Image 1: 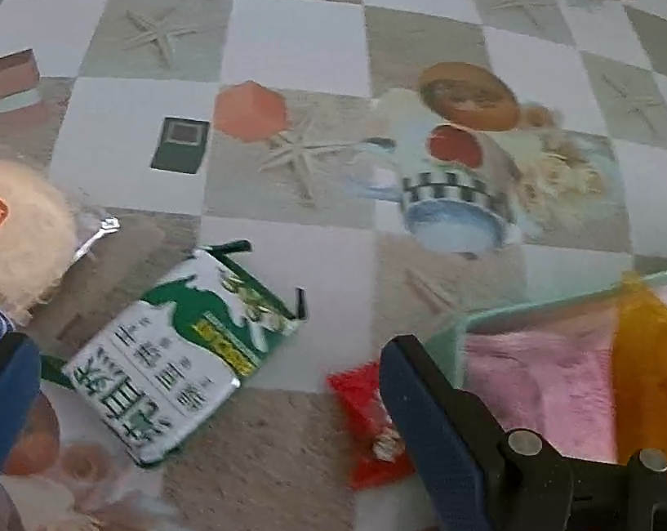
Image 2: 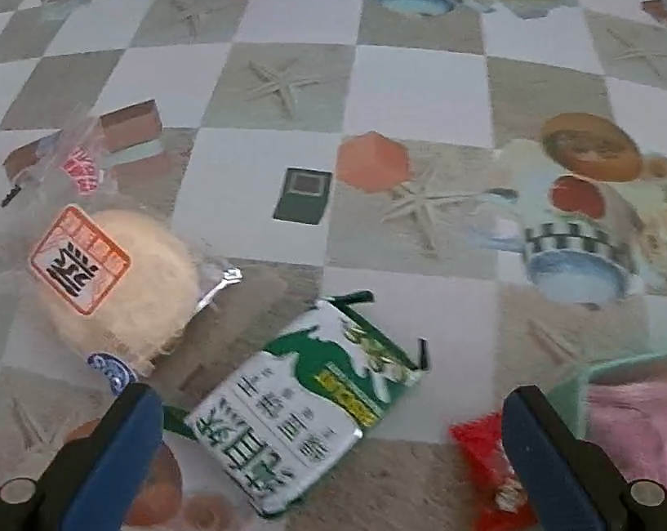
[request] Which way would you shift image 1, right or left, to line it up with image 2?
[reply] Right
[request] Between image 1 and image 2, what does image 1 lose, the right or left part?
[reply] Left
